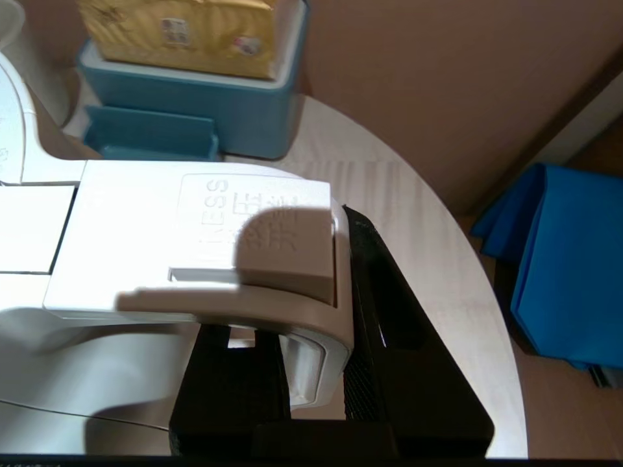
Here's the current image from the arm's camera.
Query: How much further from the lens than the spot at (470,336) is the spot at (554,288)?
Result: 9.6 inches
Query: How far is the spot at (462,422) away from the spot at (370,75)?
Result: 19.0 inches
Query: the spot at (422,235) or the spot at (370,75) nearer to camera
Result: The spot at (422,235)
Query: At what distance from the camera does the spot at (367,170) appear?
Result: 15.1 inches
Query: Depth reading at the spot at (616,436)?
Result: 22.7 inches
Query: I'd like the distance from the camera to the spot at (462,422).
Result: 2.7 inches
